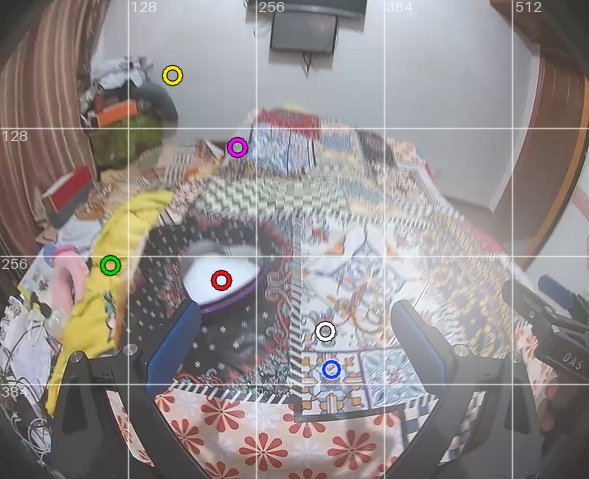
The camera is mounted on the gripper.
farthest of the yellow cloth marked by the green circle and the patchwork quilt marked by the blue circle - the yellow cloth
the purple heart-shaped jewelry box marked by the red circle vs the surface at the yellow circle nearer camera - the purple heart-shaped jewelry box marked by the red circle
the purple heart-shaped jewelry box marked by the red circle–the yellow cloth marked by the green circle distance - 29 centimeters
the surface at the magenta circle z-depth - 63 centimeters
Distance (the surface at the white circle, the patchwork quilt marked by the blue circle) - 4 centimeters
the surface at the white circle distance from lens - 22 centimeters
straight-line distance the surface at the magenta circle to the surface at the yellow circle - 126 centimeters
